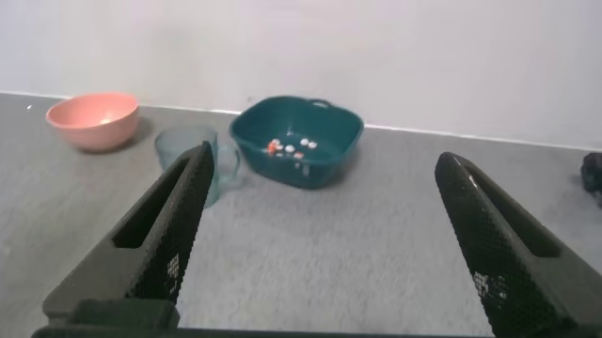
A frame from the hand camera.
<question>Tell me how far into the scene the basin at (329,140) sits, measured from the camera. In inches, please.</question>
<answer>around 24.4 inches</answer>
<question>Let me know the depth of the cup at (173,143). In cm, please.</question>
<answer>around 46.3 centimetres</answer>
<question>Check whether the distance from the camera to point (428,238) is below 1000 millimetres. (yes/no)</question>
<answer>yes</answer>
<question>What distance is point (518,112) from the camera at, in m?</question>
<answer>around 0.675 metres</answer>
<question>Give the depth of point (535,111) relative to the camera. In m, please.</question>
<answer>around 0.670 metres</answer>
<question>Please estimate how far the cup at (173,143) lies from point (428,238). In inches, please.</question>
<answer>around 16.0 inches</answer>
